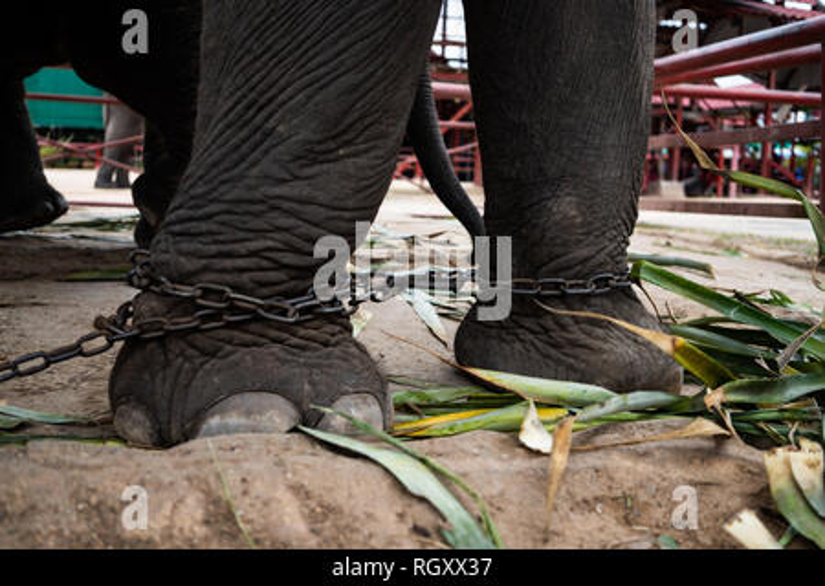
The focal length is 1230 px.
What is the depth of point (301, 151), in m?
1.720
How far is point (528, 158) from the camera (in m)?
1.997
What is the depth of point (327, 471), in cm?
154.5
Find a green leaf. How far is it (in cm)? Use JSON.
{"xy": [418, 488], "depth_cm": 152.3}
